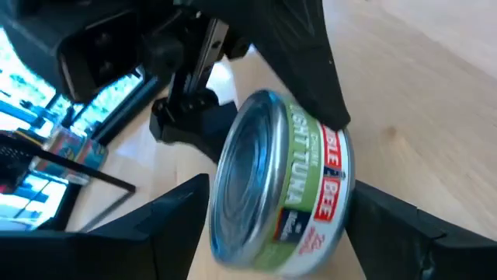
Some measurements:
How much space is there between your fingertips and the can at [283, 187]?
2.6 cm.
